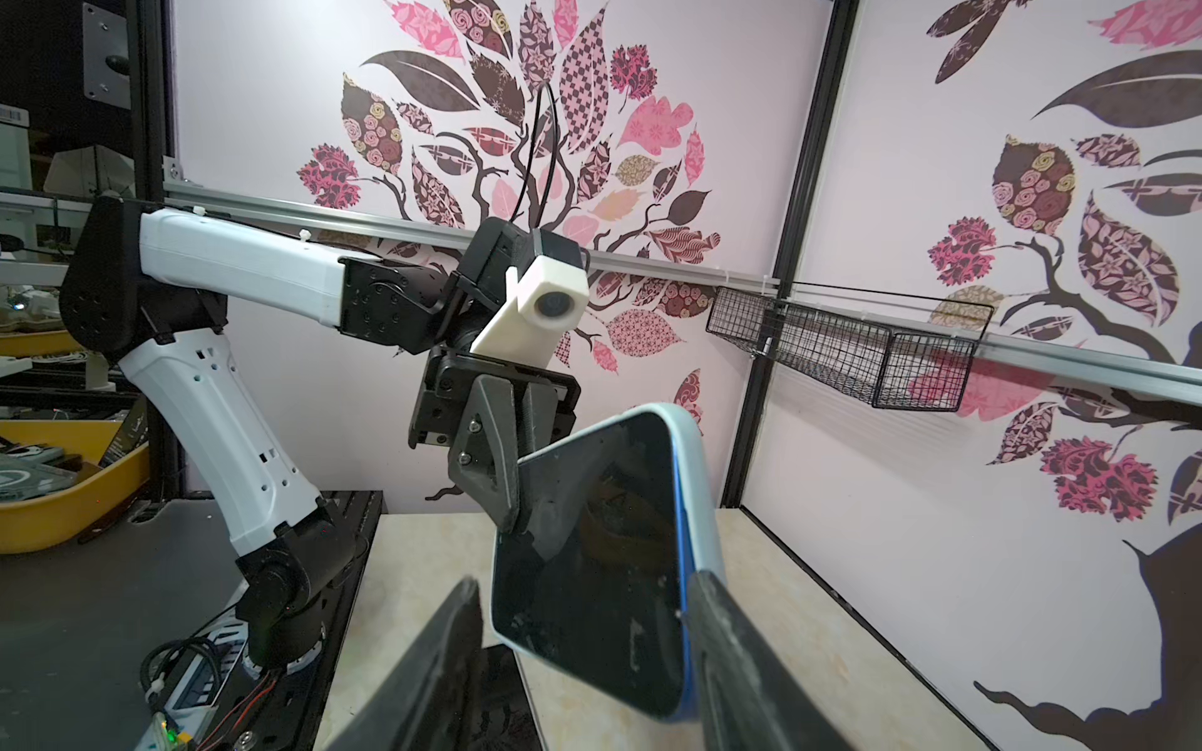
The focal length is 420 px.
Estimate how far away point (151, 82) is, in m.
0.534
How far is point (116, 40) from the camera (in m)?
0.590
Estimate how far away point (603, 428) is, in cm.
14.4
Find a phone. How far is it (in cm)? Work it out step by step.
Pixel: (603, 551)
Edges: (584, 682), (643, 405)
Size in pixels = √((643 − 584)² + (682 − 405)²) = 283 px
True size ≈ 8.1 cm
Distance = focal length × true size ÷ size in pixels = 420 × 8.1 ÷ 283 = 12.0 cm
